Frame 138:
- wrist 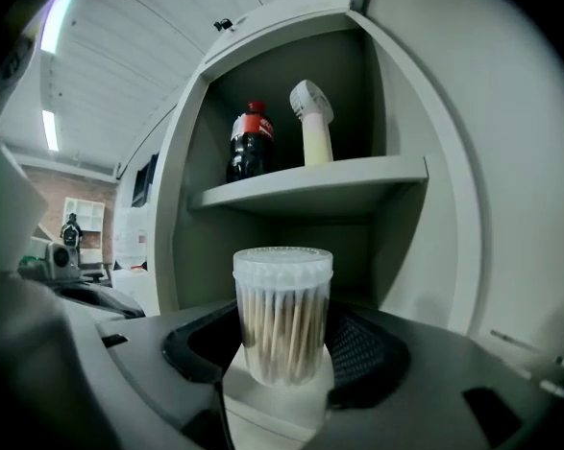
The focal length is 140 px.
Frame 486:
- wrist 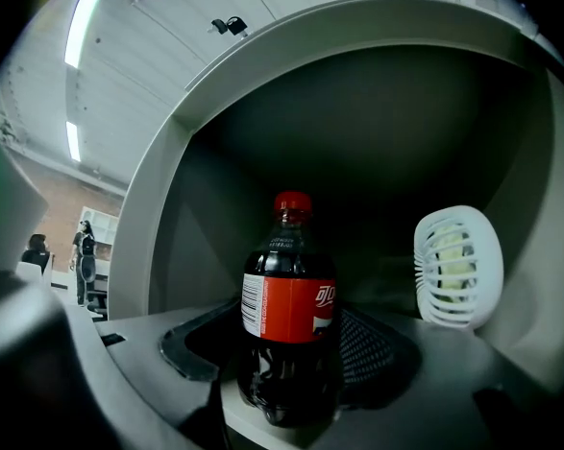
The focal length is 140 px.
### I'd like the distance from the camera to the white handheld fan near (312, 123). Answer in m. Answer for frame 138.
The white handheld fan near (312, 123) has a depth from the camera of 0.140 metres.

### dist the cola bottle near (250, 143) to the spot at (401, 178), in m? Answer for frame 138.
The actual distance between the cola bottle near (250, 143) and the spot at (401, 178) is close to 0.170 metres.

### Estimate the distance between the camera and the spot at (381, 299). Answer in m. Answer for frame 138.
The distance from the camera to the spot at (381, 299) is 0.225 metres.

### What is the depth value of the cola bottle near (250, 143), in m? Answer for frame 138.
Looking through the camera, the cola bottle near (250, 143) is about 0.169 metres away.

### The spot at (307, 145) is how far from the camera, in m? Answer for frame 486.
Measured from the camera, the spot at (307, 145) is 0.141 metres away.

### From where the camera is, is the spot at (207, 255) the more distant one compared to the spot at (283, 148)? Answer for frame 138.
Nope.

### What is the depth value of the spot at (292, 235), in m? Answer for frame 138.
The range from the camera to the spot at (292, 235) is 0.511 metres.

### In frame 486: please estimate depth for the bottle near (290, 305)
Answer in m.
The bottle near (290, 305) sits 0.065 metres from the camera.

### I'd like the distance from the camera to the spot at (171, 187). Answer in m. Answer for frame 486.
The picture puts the spot at (171, 187) at a depth of 0.112 metres.

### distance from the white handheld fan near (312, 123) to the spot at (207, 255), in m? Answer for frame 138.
distance from the white handheld fan near (312, 123) to the spot at (207, 255) is roughly 0.251 metres

